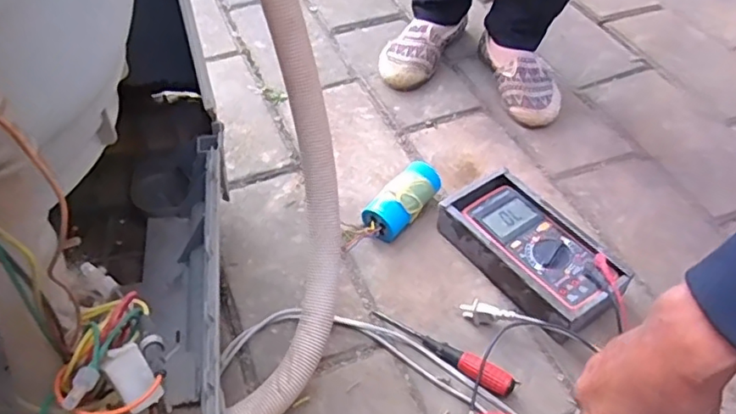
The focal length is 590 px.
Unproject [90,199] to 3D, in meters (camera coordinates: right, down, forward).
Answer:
(-0.329, -0.009, 0.698)

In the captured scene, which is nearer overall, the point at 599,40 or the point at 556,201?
the point at 556,201

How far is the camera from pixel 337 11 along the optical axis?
3.658 ft

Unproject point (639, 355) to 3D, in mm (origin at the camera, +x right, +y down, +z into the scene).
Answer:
(165, 90, 359)

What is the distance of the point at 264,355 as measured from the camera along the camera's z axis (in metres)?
0.623

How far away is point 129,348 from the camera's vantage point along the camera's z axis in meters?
0.289

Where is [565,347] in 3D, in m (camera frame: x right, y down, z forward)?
(0.212, 0.150, 0.630)

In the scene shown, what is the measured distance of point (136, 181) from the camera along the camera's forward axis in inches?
27.65

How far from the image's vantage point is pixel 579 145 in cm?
85.1

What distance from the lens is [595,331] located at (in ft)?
2.088

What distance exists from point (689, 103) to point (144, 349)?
2.854 feet

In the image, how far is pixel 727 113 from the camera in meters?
0.872

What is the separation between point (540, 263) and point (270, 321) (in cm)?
30.5

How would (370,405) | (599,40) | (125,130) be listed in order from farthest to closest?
(599,40) → (125,130) → (370,405)

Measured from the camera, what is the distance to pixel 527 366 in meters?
0.609

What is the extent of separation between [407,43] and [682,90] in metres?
0.435

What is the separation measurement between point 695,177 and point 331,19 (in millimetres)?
668

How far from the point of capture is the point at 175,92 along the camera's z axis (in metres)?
0.705

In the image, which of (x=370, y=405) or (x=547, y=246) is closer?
(x=370, y=405)

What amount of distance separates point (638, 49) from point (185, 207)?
0.796 metres

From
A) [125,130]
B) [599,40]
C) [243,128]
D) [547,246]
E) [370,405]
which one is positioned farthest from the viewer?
[599,40]

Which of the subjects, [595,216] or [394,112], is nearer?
[595,216]

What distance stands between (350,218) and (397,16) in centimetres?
52.5
